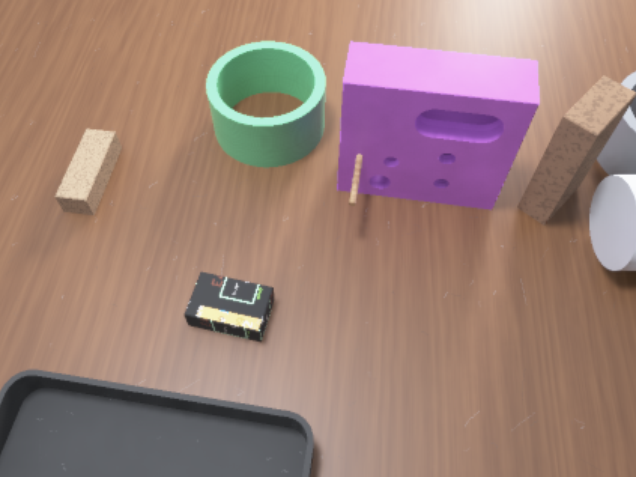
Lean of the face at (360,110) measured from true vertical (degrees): 0
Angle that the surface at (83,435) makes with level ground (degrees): 0
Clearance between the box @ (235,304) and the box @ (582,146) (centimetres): 19.7
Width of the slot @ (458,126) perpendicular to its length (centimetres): 2.6
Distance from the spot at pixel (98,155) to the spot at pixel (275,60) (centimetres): 16.1
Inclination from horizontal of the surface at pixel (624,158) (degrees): 90
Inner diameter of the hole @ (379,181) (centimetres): 1.6
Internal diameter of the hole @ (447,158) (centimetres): 1.2
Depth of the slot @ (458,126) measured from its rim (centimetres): 1.6
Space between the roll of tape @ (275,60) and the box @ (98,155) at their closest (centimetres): 7.7
